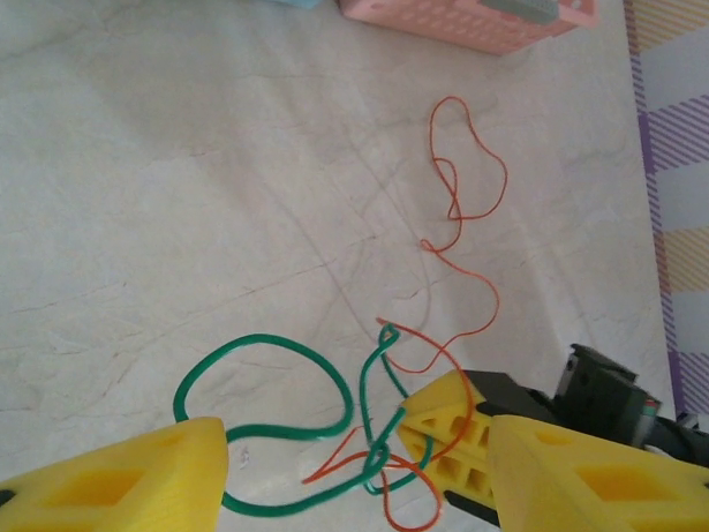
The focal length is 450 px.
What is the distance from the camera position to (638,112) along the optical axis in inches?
26.23

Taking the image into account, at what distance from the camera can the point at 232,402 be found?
0.244 metres

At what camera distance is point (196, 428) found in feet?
0.272

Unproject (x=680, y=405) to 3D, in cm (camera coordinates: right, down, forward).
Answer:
(47.7, 20.4, 65.5)

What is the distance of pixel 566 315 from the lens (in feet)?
1.487

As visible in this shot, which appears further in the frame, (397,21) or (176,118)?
(397,21)

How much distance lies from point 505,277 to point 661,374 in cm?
34.5

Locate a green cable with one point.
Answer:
(262, 339)

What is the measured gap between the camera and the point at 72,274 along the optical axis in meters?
0.205

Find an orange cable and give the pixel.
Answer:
[475,163]

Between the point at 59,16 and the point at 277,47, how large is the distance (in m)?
0.115

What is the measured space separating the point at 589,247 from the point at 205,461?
0.503 metres

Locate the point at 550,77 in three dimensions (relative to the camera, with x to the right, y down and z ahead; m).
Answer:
(0.205, -0.197, 0.473)

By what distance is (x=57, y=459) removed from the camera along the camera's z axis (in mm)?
195

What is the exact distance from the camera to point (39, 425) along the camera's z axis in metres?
0.193

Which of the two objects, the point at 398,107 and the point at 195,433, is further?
the point at 398,107

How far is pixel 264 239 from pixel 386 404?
0.456 feet

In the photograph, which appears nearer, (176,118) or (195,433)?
(195,433)

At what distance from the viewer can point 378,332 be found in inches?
12.12
